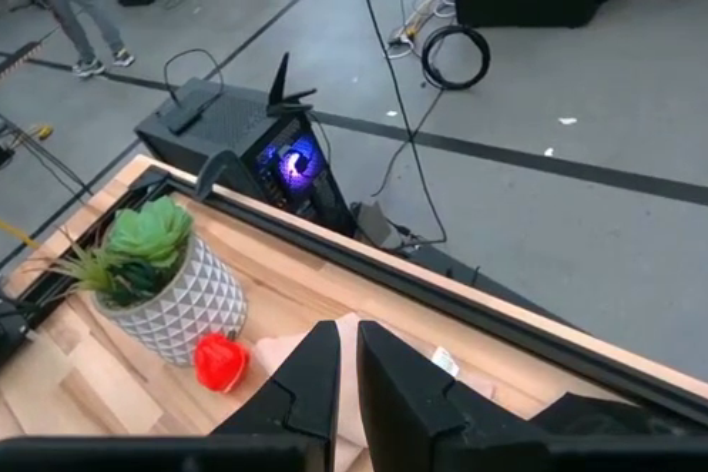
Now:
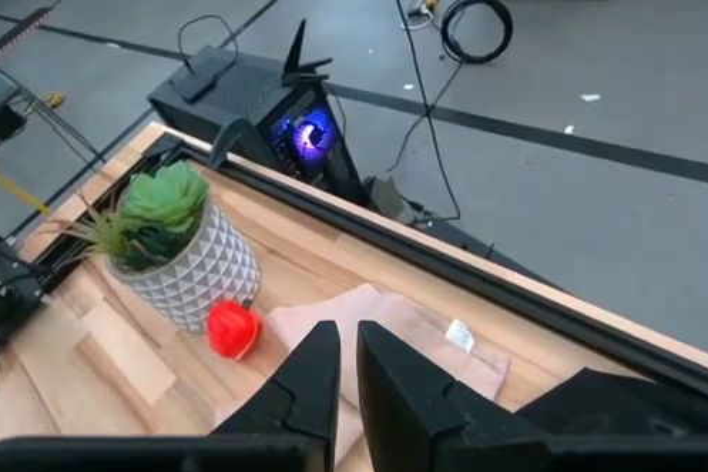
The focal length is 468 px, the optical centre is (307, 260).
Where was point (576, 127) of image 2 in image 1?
[555, 150]
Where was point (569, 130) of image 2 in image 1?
[548, 153]
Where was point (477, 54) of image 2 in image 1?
[457, 81]
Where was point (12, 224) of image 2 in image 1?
out of view
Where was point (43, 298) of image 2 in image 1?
[28, 334]
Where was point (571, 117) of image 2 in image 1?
[550, 140]
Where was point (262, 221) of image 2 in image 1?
[248, 252]
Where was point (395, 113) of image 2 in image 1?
[379, 139]
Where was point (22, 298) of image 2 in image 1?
[6, 335]
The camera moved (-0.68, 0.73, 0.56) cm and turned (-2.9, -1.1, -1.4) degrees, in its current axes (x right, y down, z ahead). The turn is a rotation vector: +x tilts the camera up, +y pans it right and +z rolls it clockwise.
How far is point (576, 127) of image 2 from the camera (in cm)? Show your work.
Same point in image 1: (555, 150)
Lens distortion: small
Without the rotation = (555, 150) rotated by (2.9, 1.1, 1.4) degrees = (573, 130)
Shift in x = 573 − 576 = -3 px, too small to triangulate
Depth by eye ≈ 161.1 cm
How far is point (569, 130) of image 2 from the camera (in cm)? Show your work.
Same point in image 1: (548, 153)
Lens distortion: small
Without the rotation = (548, 153) rotated by (2.9, 1.1, 1.4) degrees = (566, 133)
Shift in x = 566 − 569 = -3 px, too small to triangulate
Depth by eye ≈ 161.3 cm
